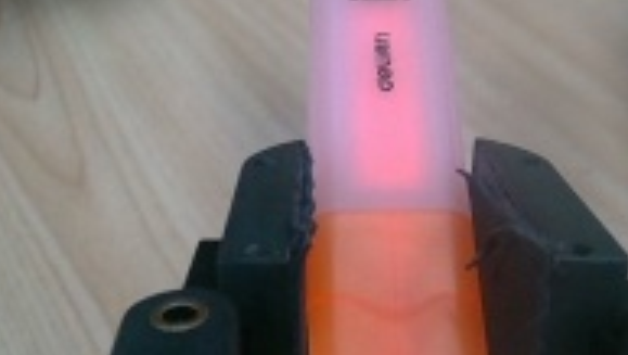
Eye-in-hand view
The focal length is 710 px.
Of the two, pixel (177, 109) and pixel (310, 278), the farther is pixel (177, 109).
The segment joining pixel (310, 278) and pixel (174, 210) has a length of 98 millimetres.
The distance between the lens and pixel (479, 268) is 91 millimetres.
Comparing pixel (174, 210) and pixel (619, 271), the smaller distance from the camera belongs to pixel (619, 271).
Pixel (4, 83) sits 219 millimetres from the camera.
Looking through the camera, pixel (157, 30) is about 226 millimetres away.
